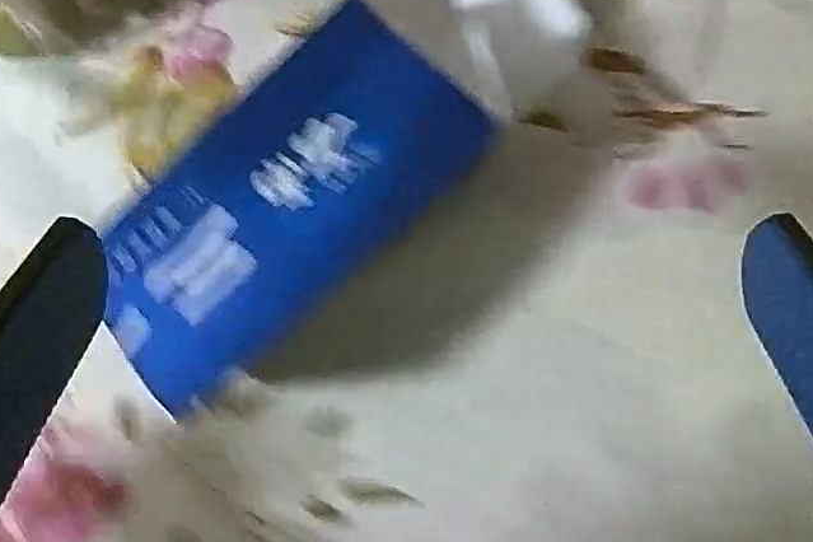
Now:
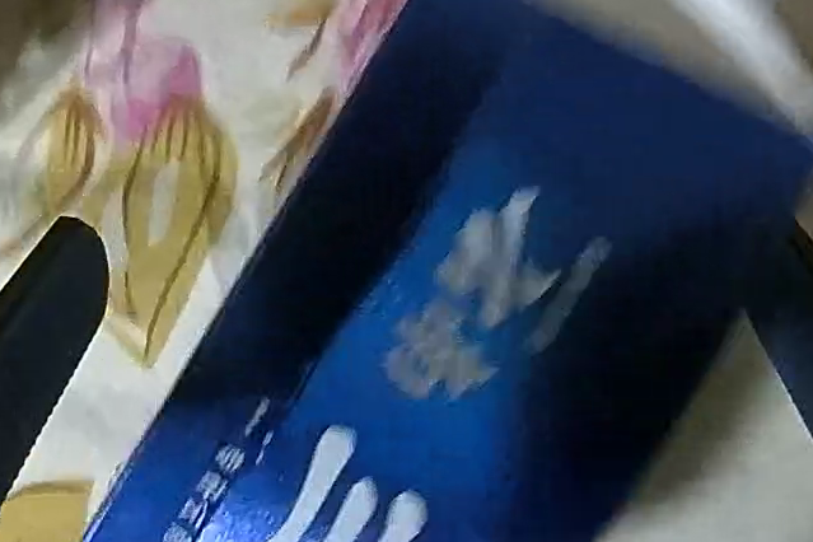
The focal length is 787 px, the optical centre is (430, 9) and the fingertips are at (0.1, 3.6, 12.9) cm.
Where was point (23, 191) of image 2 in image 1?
[104, 95]
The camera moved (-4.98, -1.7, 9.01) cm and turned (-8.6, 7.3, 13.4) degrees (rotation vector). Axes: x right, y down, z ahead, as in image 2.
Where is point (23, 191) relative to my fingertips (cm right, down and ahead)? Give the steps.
Same point in image 1: (104, 95)
Lens distortion: large, but it mostly cancels out here
With the camera's turn undone = (104, 95) rotated by (8.6, -7.3, -13.4) degrees = (2, 68)
Shift in y = 68 - 191 = -123 px
Pixels from centre = 68 - 9 = 59 px
Depth = (focal length * move down - pixels from centre * move ahead) / shift = (787 * (-1.7) - 59 * 9.01) / (-123) = (-1337.9 - 531.59) / (-123) = -1869.49 / (-123) = 15.2 cm
Right of the camera: about -8.9 cm
Down from the camera: about 4.0 cm
Offset = (right, down, depth) - fingertips = (-8.9, 4.0, 15.2) - (0.1, 3.6, 12.9) = (-9.0, 0.4, 2.3) cm
Between the fingers? no
